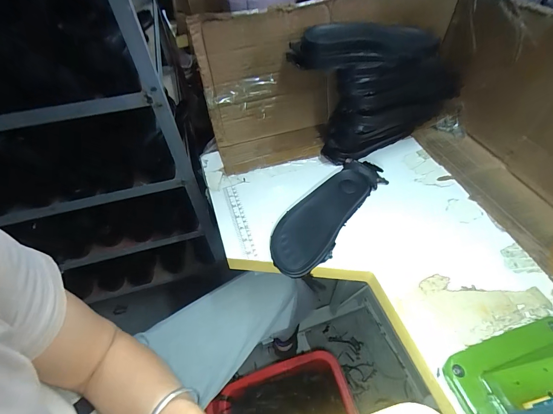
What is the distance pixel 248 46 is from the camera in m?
0.575

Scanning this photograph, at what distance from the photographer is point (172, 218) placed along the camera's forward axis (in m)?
0.876

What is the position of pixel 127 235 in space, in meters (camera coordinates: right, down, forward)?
(-0.478, 0.093, 0.951)

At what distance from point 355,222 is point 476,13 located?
0.423 metres

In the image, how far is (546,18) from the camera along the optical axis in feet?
1.427

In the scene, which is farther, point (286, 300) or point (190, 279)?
point (190, 279)

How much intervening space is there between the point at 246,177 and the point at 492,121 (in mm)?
493

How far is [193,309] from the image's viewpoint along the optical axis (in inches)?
22.07

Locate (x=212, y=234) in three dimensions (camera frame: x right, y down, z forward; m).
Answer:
(-0.227, 0.097, 1.051)

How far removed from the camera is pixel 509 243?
474 mm

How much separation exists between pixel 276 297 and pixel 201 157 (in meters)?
0.331

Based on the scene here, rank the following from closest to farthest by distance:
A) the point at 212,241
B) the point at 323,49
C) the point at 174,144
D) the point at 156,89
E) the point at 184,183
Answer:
the point at 323,49
the point at 156,89
the point at 174,144
the point at 184,183
the point at 212,241

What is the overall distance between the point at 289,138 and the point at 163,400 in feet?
1.703

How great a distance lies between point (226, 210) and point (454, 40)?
1.777ft

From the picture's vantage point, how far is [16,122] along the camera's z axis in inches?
24.61

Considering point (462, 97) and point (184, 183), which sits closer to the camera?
point (462, 97)

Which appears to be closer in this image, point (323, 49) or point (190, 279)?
point (323, 49)

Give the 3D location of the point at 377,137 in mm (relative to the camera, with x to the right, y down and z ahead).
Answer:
(202, -139, 592)

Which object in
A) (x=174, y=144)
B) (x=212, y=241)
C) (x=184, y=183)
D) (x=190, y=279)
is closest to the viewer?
(x=174, y=144)

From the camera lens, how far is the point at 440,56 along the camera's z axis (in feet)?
1.943

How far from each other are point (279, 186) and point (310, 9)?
0.328m

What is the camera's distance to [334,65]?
53.2cm

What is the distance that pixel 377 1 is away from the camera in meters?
0.538
